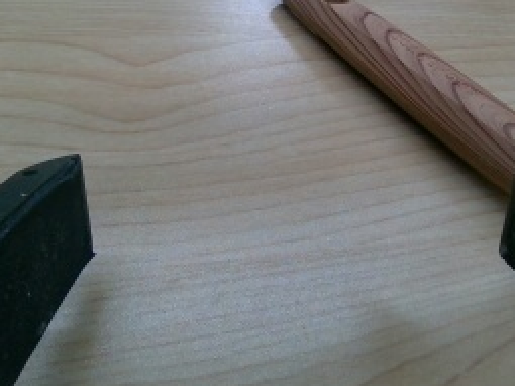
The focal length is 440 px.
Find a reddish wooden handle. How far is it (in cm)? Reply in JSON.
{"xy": [469, 120], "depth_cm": 13.2}
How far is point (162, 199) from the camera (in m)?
0.121
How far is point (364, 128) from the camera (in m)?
0.146
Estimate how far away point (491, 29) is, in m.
0.189
